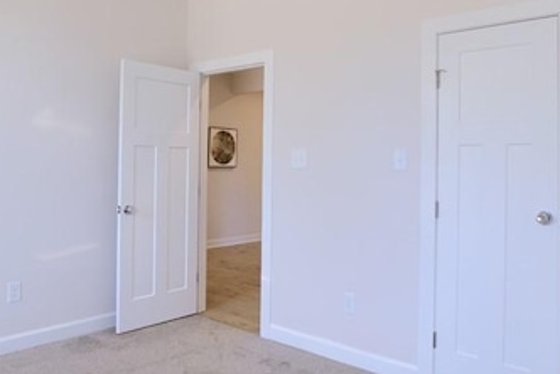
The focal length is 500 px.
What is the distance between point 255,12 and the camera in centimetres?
366

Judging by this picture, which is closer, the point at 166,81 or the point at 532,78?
the point at 532,78

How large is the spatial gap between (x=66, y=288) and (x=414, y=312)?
232cm

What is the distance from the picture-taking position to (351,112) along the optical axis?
316 cm

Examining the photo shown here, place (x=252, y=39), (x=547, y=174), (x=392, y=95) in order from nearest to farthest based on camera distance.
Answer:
(x=547, y=174) < (x=392, y=95) < (x=252, y=39)

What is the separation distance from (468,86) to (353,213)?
100cm

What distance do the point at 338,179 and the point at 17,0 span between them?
7.83 feet

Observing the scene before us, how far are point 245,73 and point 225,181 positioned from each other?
1.60 meters

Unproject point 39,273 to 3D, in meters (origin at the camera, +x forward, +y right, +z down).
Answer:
(3.32, -1.63, 0.58)

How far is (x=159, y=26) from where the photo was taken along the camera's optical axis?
13.0 feet

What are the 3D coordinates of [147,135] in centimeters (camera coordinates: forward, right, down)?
(366, -99, -39)

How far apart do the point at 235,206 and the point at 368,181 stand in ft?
15.1

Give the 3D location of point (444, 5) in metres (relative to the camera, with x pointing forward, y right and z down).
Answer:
(2.78, 0.91, -1.01)

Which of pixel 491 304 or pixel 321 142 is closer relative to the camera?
pixel 491 304

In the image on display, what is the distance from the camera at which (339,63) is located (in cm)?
320

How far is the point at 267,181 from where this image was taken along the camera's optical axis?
143 inches

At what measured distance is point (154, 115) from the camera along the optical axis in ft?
12.2

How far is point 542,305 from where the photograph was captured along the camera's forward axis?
101 inches

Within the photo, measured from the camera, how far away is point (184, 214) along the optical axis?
158 inches

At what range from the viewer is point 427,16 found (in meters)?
2.84

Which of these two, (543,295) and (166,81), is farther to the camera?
(166,81)

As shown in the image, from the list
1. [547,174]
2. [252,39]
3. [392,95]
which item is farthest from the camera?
[252,39]

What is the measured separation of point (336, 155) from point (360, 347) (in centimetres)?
120
